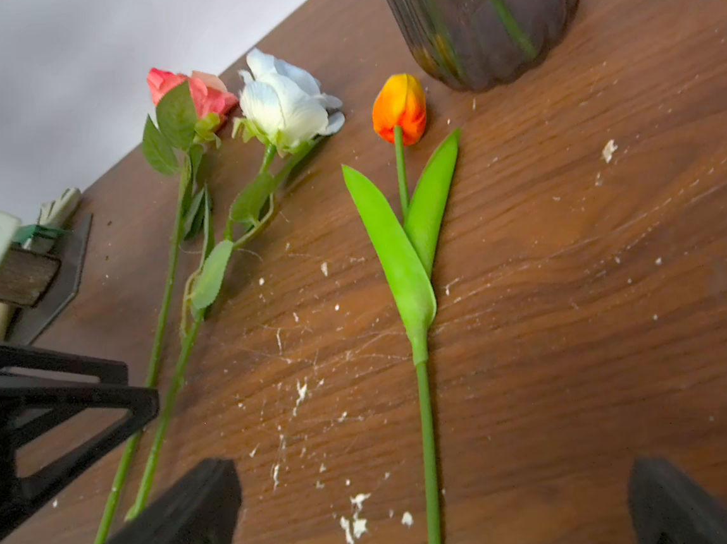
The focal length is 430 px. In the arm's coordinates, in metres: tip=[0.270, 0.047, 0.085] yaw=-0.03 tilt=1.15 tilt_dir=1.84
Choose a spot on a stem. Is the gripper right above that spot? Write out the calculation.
Stem: pixel (397, 138)
Where the gripper would land: (549, 513)
Error right in the image ≈ -0.054 m
Error up in the image ≈ 0.182 m
Image right, in the arm's axes = (cos(yaw), sin(yaw)) = (cos(-0.03), sin(-0.03)) = (1.000, -0.030)
Image up, in the arm's axes = (-sin(yaw), cos(yaw)) = (0.030, 1.000)
Move = error right × image right + error up × image up = -0.054 × (1.000, -0.030) + 0.182 × (0.030, 1.000) = (-0.049, 0.184) m
Goal = tip + move = (0.270, 0.047) + (-0.049, 0.184) = (0.221, 0.231) m
Length of the move = √((-0.049)² + 0.184²) = 0.190 m
Lined up (within 0.02 m)? 0.190 ≥ 0.02, so no
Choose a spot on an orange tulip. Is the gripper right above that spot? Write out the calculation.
Orange tulip: pixel (402, 98)
Where the gripper would land: (549, 513)
Error right in the image ≈ -0.046 m
Error up in the image ≈ 0.201 m
Image right, in the arm's axes = (cos(yaw), sin(yaw)) = (cos(-0.03), sin(-0.03)) = (1.000, -0.030)
Image up, in the arm's axes = (-sin(yaw), cos(yaw)) = (0.030, 1.000)
Move = error right × image right + error up × image up = -0.046 × (1.000, -0.030) + 0.201 × (0.030, 1.000) = (-0.040, 0.202) m
Goal = tip + move = (0.270, 0.047) + (-0.040, 0.202) = (0.230, 0.249) m
Length of the move = √((-0.040)² + 0.202²) = 0.206 m
Lined up (within 0.02 m)? 0.206 ≥ 0.02, so no
